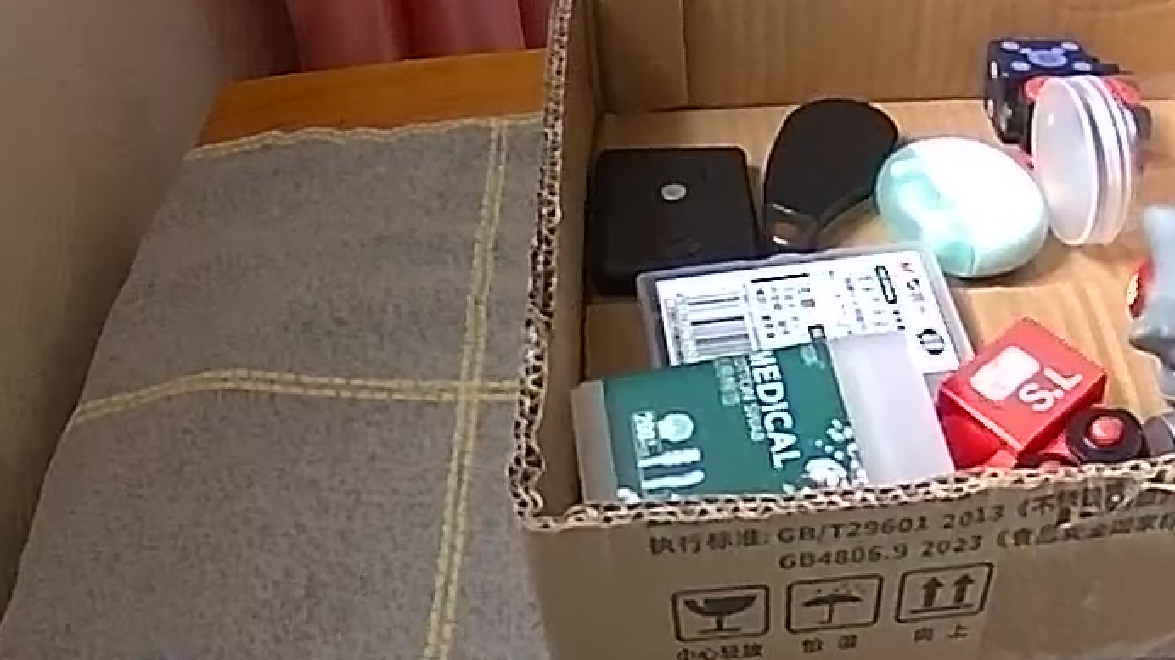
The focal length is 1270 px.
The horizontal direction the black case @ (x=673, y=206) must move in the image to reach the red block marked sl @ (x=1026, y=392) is right.
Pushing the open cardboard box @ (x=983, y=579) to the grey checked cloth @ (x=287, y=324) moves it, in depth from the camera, farther
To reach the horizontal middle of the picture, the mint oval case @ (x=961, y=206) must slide left.
